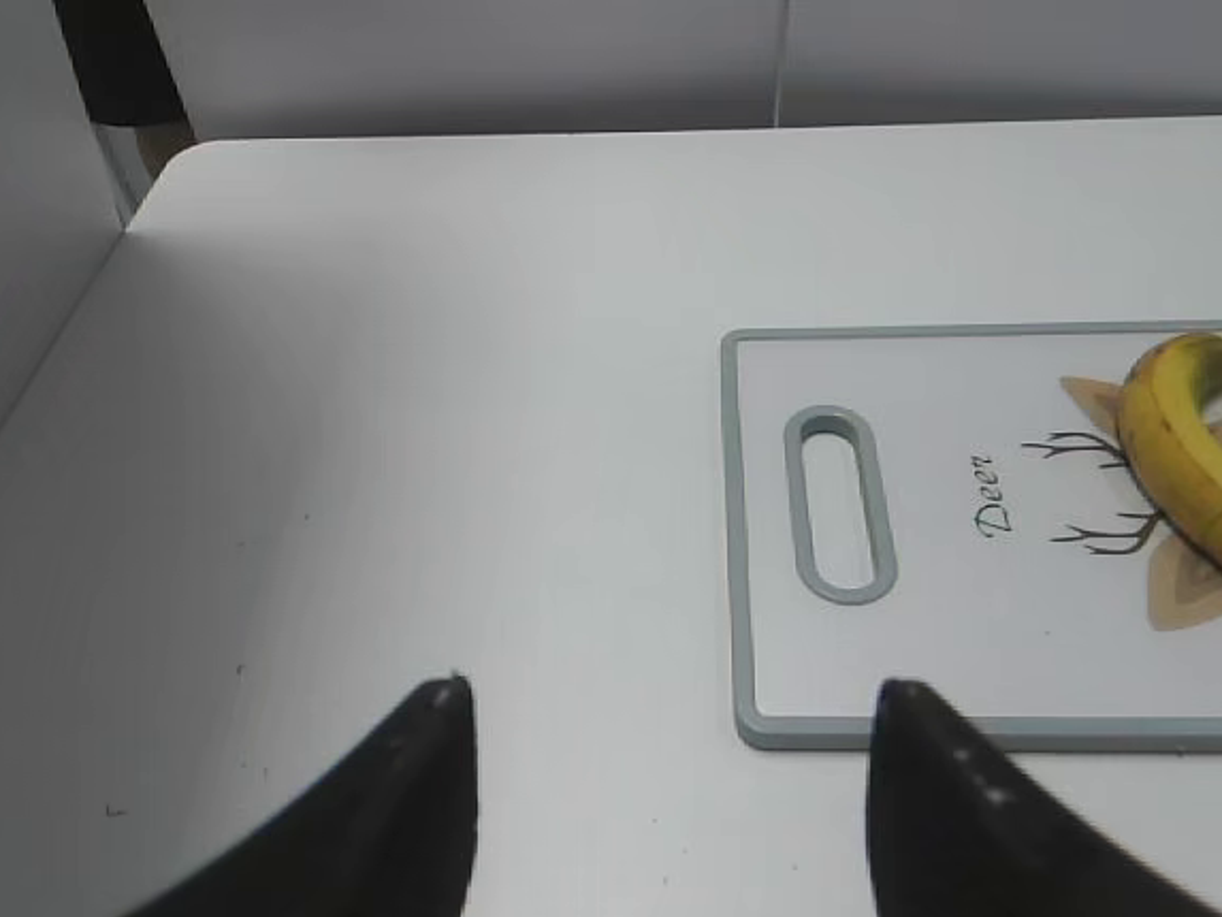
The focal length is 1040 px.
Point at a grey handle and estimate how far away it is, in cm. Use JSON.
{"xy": [813, 421], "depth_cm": 48.7}
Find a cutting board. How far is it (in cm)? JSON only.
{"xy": [941, 523], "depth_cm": 44.4}
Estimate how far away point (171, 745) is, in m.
0.396
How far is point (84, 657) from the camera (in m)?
0.425
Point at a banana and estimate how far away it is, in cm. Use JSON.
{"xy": [1216, 506], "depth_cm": 41.1}
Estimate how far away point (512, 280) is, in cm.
58.0
